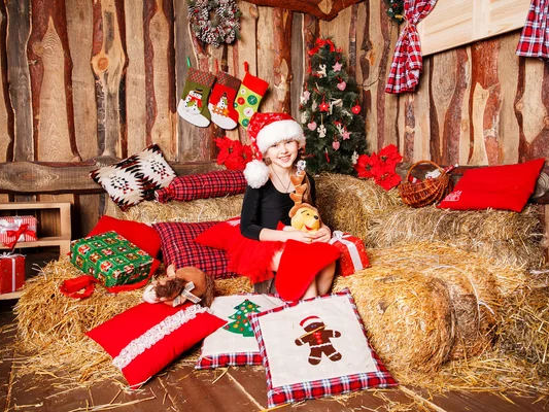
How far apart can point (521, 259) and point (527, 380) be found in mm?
805

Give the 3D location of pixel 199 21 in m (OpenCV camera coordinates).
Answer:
(-0.71, -1.75, 4.11)

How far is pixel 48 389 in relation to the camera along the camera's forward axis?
192cm

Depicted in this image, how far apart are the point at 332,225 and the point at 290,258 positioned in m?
1.44

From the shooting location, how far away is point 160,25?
4.03 meters

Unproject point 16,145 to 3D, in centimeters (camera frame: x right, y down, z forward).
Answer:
(-210, -49, 357)

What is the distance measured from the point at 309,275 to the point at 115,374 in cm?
102

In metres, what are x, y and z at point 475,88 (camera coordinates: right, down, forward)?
(1.57, -0.92, 3.31)

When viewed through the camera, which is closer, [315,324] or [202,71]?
[315,324]

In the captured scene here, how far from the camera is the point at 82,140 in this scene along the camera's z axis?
380 centimetres

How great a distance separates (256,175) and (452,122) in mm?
1984

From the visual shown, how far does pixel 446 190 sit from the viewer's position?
3.21 m

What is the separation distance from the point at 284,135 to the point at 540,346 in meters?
1.67

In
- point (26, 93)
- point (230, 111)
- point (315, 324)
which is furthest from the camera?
point (230, 111)

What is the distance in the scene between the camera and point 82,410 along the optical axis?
5.68 feet

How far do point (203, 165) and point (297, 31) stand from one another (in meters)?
1.86

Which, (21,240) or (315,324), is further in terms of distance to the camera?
(21,240)

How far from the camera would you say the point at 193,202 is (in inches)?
141

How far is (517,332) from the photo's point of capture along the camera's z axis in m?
2.04

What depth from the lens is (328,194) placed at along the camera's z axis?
365 cm

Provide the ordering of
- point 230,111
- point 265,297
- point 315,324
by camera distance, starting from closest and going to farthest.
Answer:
point 315,324, point 265,297, point 230,111

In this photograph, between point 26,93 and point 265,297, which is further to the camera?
point 26,93

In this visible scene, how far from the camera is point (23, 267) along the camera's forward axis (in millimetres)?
3012
